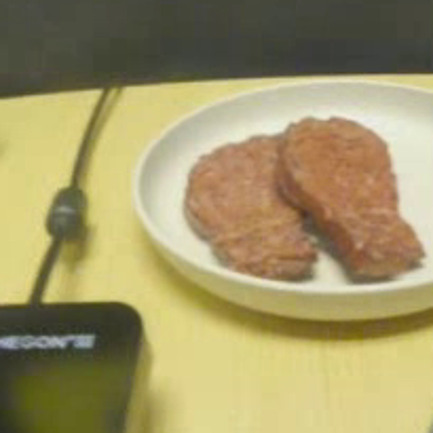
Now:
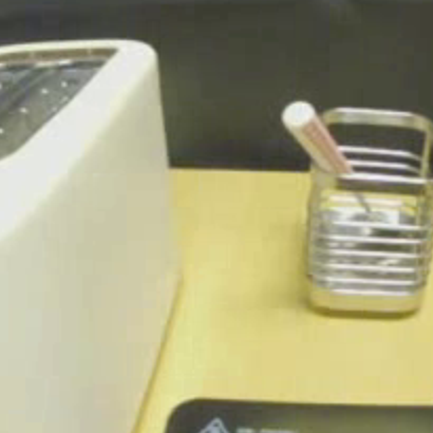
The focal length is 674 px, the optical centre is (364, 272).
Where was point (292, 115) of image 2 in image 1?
out of view
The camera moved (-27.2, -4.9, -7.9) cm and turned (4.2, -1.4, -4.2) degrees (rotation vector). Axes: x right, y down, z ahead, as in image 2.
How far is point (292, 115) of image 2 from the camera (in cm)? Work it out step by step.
Same point in image 1: out of view, so can't triangulate
Estimated depth ~ 31.8 cm
